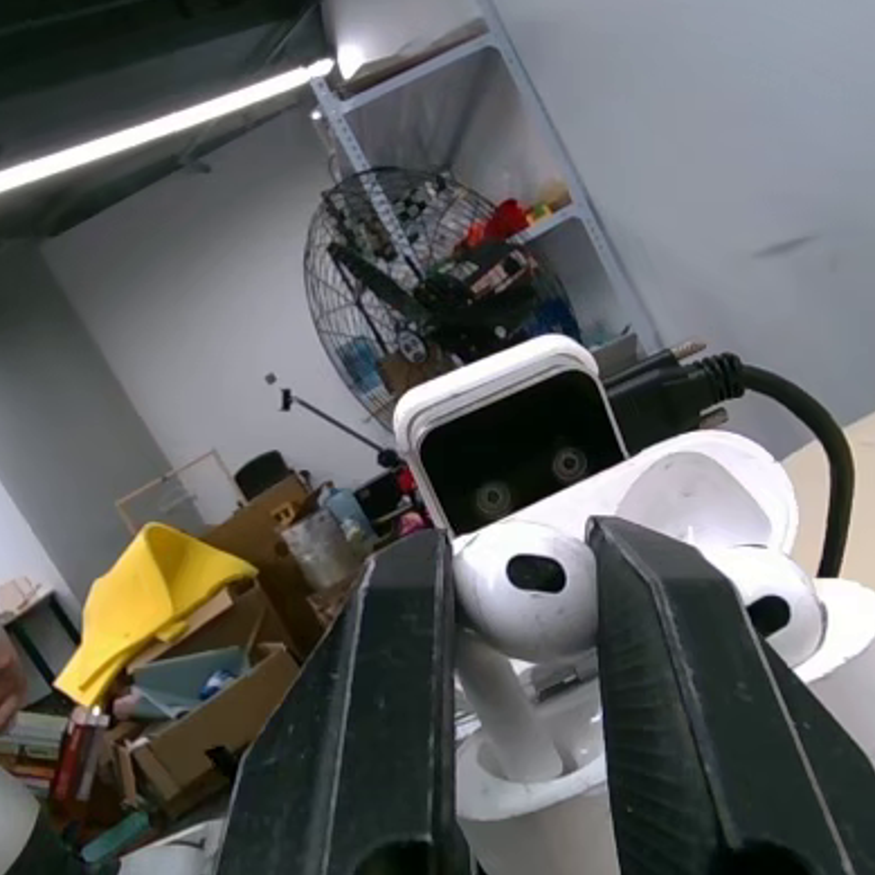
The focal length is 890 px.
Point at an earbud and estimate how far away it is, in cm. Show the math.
Pixel: (525, 579)
Edges: (526, 522), (526, 660)
Apparent size = 660 - 522 = 138 px
Real size: about 1.6 cm
Depth = focal length * real size / apparent size = 890 * 1.6 / 138 = 10.3 cm
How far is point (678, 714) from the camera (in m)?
0.066
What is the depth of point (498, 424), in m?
0.194
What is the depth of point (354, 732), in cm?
6.4
